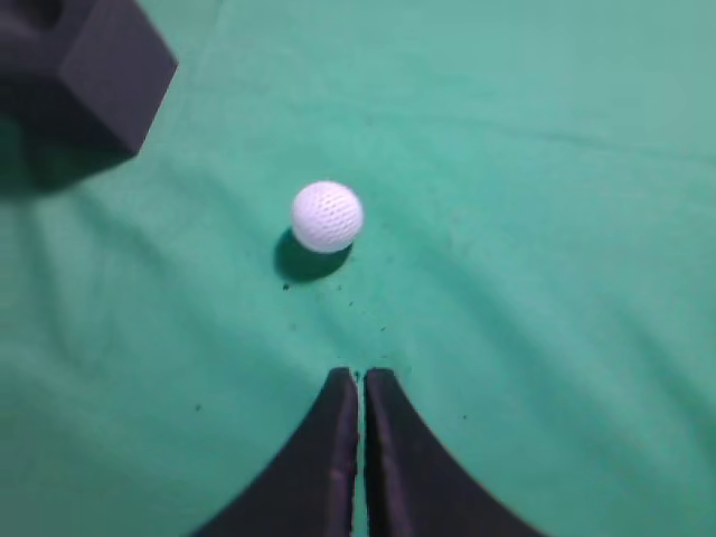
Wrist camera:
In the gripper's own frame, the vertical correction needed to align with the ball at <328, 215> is 3 centimetres down.
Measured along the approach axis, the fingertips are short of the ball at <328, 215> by 17 centimetres.
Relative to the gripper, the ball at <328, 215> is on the left.
